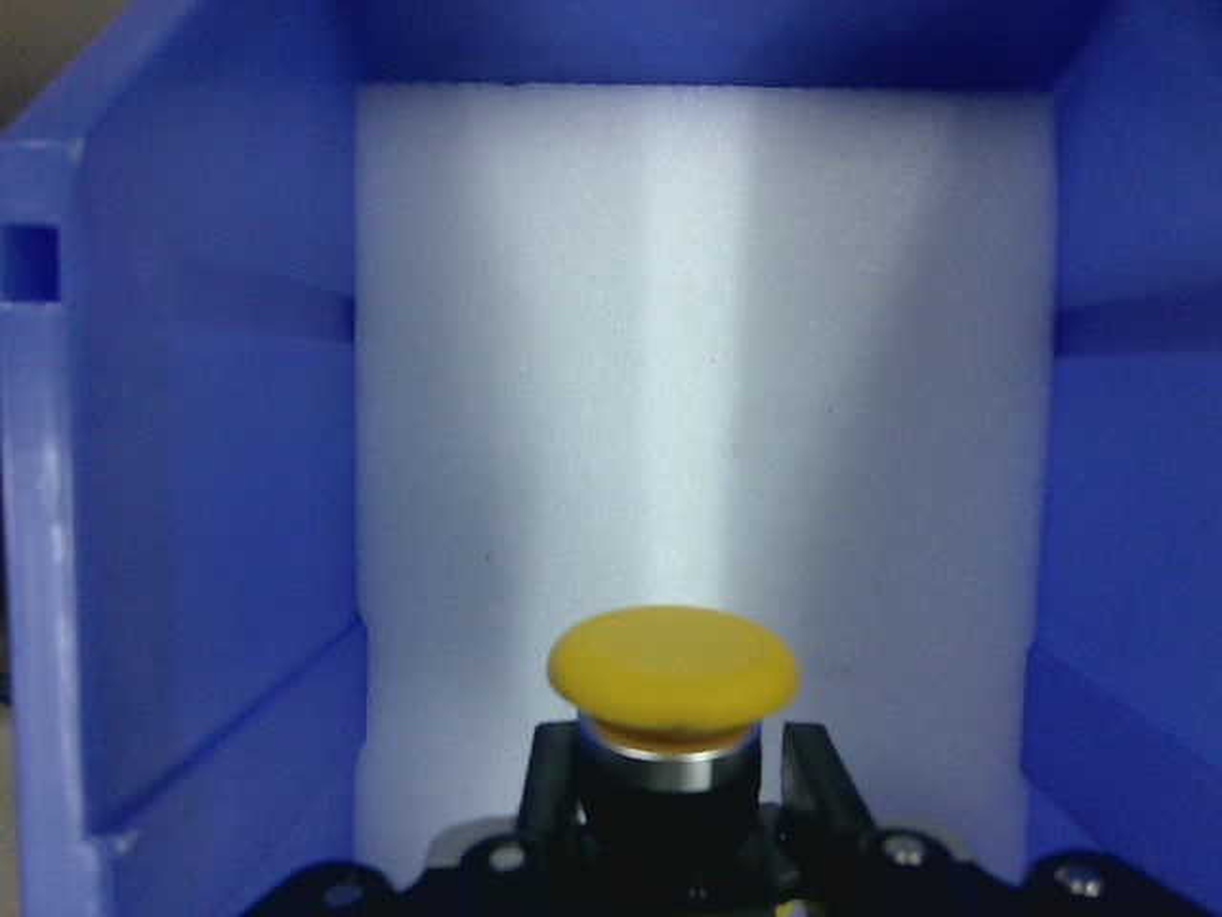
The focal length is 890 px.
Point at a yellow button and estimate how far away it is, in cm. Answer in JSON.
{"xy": [663, 677], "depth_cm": 14.7}
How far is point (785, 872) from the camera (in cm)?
14.0
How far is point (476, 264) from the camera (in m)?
0.223
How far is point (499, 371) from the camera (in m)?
0.225
